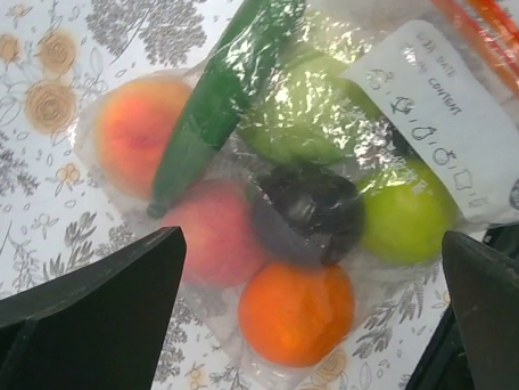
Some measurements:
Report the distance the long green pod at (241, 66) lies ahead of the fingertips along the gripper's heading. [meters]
The axial distance from the jaws to the long green pod at (241, 66) is 0.108 meters.
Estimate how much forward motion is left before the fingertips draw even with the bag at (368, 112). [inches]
Ignoring sideways offset, the bag at (368, 112) is ahead of the fingertips along the tool axis by 3.7 inches.
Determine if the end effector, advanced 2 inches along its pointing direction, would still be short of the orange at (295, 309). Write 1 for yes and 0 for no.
0
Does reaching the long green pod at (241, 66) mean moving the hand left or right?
In this image, the long green pod at (241, 66) sits on the gripper's left.
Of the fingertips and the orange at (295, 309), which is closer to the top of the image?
The fingertips are nearer the top of the image than the orange at (295, 309).
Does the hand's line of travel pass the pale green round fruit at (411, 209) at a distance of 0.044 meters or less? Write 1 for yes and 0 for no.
0
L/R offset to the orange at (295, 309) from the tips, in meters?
The lateral offset of the orange at (295, 309) from the gripper fingertips is 0.010 meters to the left.
